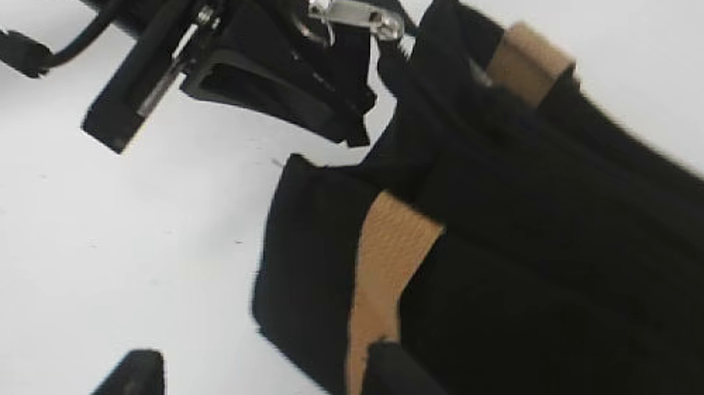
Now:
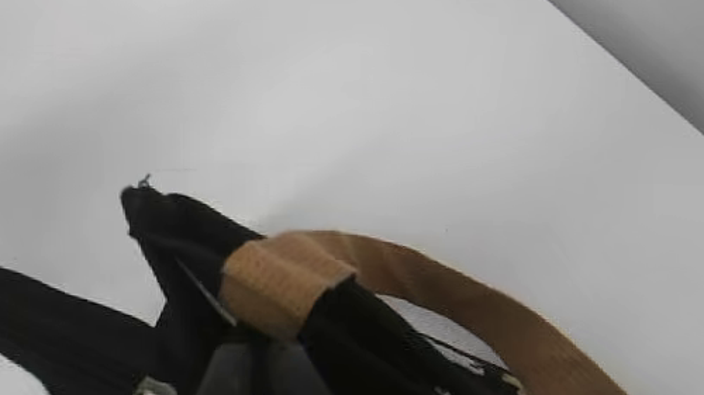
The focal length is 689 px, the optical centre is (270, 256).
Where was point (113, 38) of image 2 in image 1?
out of view
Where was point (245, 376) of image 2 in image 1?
on the gripper
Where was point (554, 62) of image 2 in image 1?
out of view
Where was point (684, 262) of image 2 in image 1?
out of view
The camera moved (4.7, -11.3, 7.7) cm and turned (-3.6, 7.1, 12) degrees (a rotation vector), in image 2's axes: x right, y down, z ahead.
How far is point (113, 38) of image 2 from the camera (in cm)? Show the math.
Same point in image 1: out of view, so can't triangulate
Depth ≈ 41.0 cm
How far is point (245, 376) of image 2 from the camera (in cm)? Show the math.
Same point in image 1: it moves with the camera, so can't triangulate
Depth ≈ 10.4 cm
